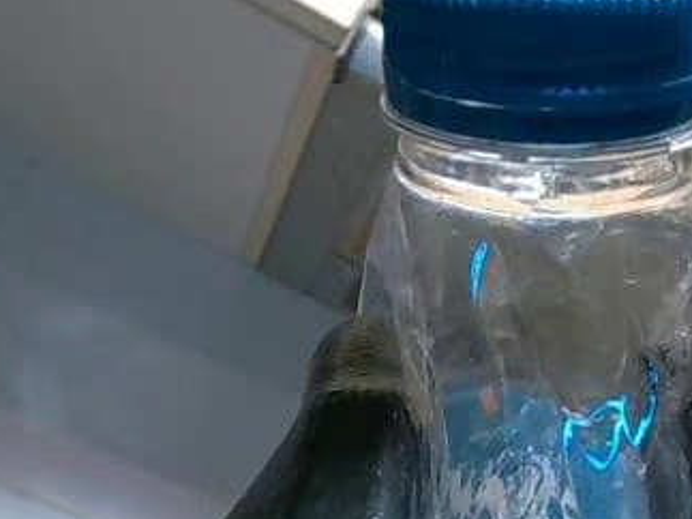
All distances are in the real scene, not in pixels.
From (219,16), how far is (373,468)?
407mm

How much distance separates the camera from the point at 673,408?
0.248 ft

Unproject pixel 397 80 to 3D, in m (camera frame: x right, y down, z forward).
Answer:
(0.004, -0.015, 0.074)

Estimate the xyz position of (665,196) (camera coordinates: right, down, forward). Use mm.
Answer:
(28, -6, 72)

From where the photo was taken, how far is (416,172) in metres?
0.078

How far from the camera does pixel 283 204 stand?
1.853 feet

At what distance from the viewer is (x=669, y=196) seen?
2.87 inches

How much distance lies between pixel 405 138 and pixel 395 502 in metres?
0.031

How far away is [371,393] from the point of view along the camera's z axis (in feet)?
0.256

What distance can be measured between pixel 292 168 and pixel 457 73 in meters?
0.462

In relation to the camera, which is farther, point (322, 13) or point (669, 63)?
point (322, 13)

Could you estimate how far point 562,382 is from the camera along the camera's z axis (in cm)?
7.6

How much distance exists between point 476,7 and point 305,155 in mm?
449

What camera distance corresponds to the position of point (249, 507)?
0.067 meters

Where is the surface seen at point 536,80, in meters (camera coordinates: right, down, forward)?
(0.014, -0.014, 0.064)

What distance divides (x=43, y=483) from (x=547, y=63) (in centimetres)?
57.3

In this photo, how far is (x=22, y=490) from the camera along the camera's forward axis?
57.2 cm

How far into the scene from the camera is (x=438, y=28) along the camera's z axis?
6.7 cm

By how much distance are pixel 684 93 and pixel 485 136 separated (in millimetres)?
16
